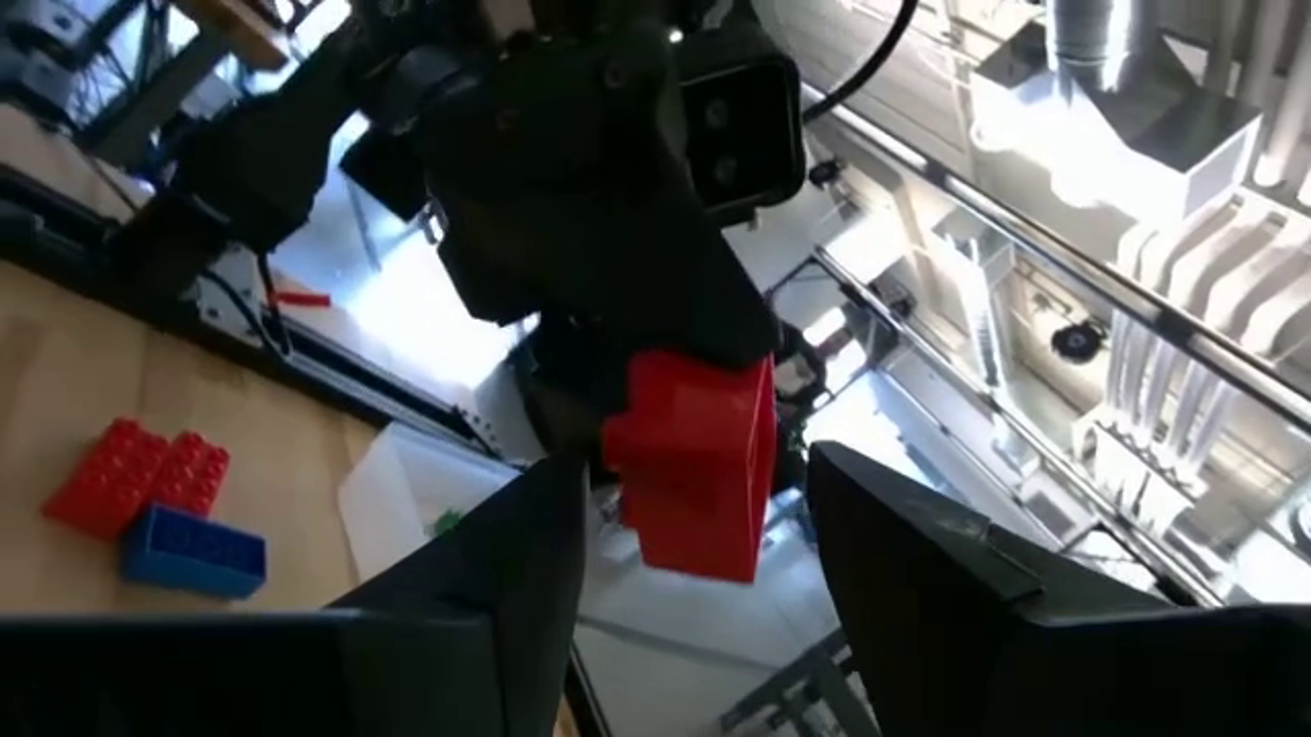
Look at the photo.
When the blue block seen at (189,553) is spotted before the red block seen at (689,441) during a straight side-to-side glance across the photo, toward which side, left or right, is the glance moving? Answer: right
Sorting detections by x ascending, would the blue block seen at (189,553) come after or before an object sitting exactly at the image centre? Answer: before
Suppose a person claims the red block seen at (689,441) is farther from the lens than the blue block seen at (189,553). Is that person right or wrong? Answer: wrong
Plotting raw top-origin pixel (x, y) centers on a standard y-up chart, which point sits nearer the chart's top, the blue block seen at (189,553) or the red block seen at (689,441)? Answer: the blue block
